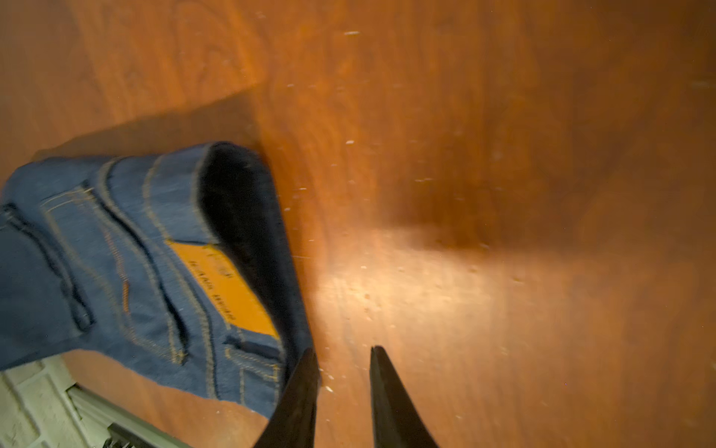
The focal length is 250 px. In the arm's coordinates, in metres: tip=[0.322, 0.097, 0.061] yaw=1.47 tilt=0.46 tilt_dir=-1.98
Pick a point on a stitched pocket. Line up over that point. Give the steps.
Stitched pocket: at (100, 245)
Going straight down, the gripper lands at: (382, 291)
Offset right in the image ≈ -0.261 m
Offset up in the image ≈ -0.017 m (measured parallel to the ground, though from here the point appears above the landing spot)
Image right, in the arm's axes = (cos(yaw), sin(yaw)) = (cos(1.47), sin(1.47)) = (0.101, 0.995)
Image up, in the arm's axes = (-sin(yaw), cos(yaw)) = (-0.995, 0.101)
Move = offset right × image right + offset up × image up = -0.261 × (0.101, 0.995) + (-0.017) × (-0.995, 0.101) = (-0.009, -0.261) m
Target = tip + move = (0.322, 0.097) + (-0.009, -0.261) = (0.313, -0.164) m
Distance to move = √((-0.009)² + (-0.261)²) = 0.261 m
Lined up before the move (within 0.02 m)? 0.261 ≥ 0.02, so no
